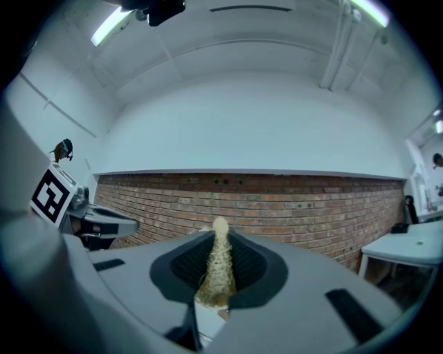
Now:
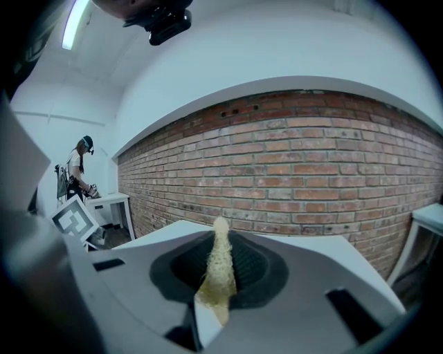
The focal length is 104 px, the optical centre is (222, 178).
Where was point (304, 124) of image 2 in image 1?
[272, 200]
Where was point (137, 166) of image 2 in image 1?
[123, 196]
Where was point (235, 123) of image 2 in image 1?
[224, 191]
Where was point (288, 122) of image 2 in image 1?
[261, 197]
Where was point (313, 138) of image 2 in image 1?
[277, 210]
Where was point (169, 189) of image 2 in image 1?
[158, 231]
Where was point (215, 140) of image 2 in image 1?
[207, 200]
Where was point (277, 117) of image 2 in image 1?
[254, 193]
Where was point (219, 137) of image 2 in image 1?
[210, 199]
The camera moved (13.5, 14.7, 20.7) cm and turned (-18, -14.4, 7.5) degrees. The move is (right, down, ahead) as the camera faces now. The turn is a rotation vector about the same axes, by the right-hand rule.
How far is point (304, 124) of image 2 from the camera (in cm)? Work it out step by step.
Same point in image 1: (272, 200)
Lens distortion: too large to triangulate
Depth: about 39.7 cm
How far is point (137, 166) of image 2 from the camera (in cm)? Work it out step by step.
Same point in image 1: (123, 196)
Lens distortion: too large to triangulate
Depth: about 104.8 cm
